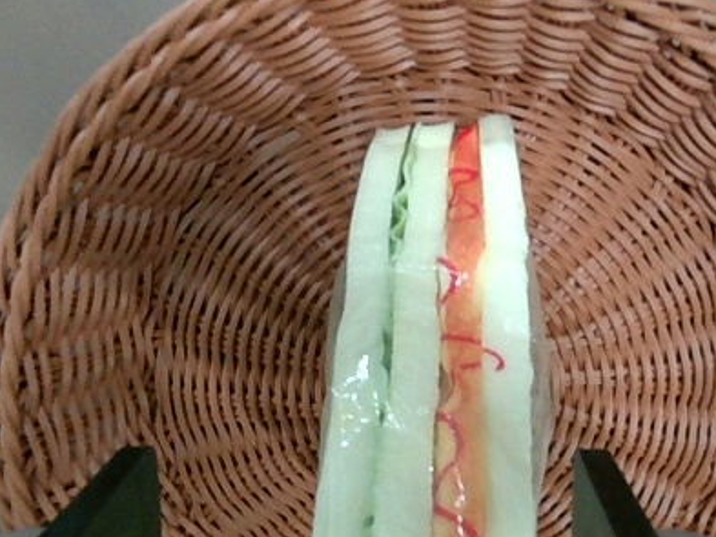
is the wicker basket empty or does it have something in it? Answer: It isn't empty, there is one item in it.
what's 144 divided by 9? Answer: 144 divided by 9 is 16.
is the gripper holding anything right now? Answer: No, its two dark fingertips are apart and not gripping anything.
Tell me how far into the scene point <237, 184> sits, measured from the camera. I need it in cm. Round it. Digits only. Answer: 26
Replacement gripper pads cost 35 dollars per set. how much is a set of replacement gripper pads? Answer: A set costs 35 dollars.
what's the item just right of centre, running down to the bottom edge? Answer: a sandwich in clear wrap
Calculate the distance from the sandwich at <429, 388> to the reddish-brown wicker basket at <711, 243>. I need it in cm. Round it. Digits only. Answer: 14
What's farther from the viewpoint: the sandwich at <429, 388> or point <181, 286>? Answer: point <181, 286>
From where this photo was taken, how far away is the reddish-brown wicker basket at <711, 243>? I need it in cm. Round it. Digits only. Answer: 24
